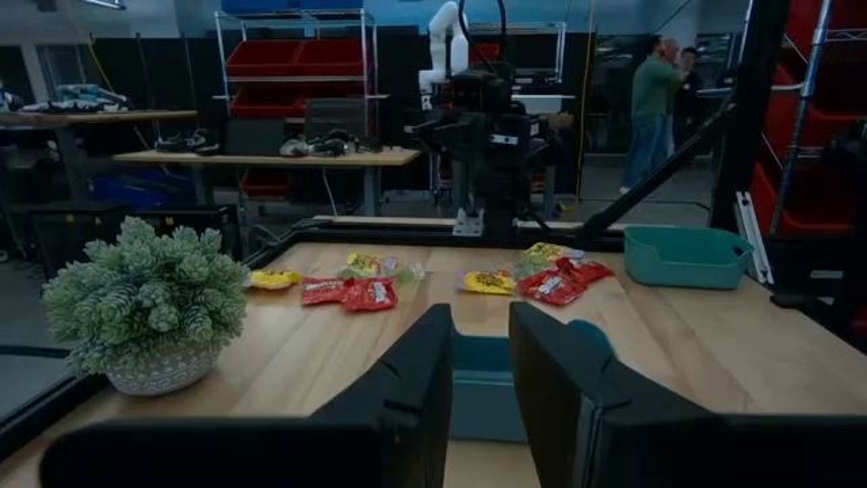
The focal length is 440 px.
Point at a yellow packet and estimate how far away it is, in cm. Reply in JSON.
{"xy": [492, 283], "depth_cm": 59.9}
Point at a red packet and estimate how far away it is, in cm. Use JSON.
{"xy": [369, 296], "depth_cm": 56.1}
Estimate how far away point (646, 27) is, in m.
3.896
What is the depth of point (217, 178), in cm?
372.4
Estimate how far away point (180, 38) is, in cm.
359.0
